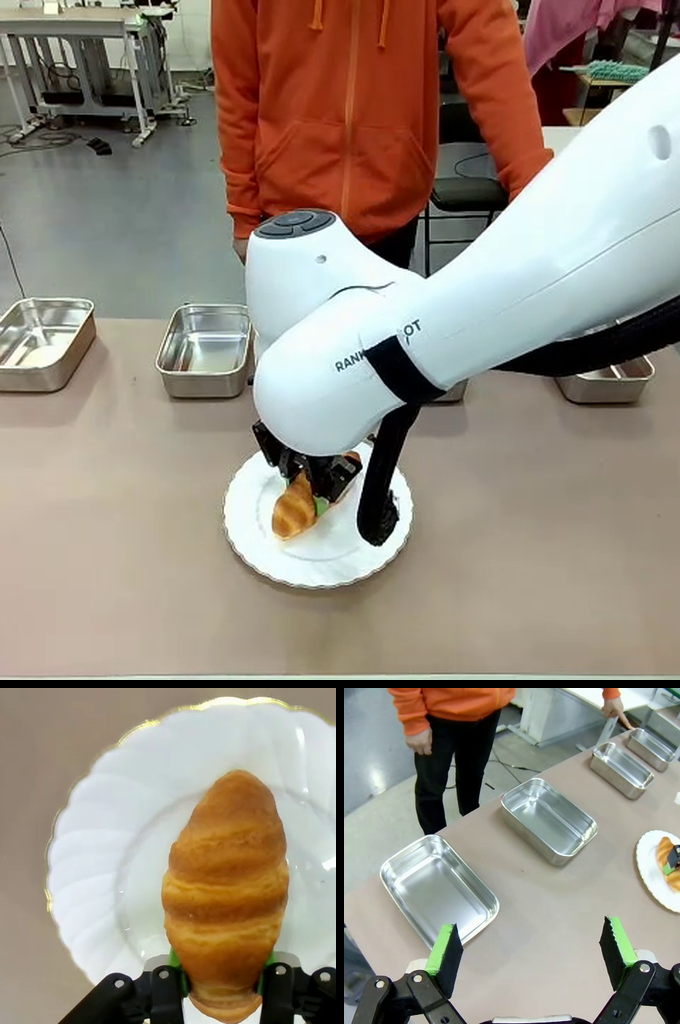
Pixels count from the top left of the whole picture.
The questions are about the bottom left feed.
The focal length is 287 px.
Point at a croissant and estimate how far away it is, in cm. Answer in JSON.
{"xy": [224, 894], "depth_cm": 10.9}
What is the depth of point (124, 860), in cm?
14.2
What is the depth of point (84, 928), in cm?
15.7
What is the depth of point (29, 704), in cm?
11.7
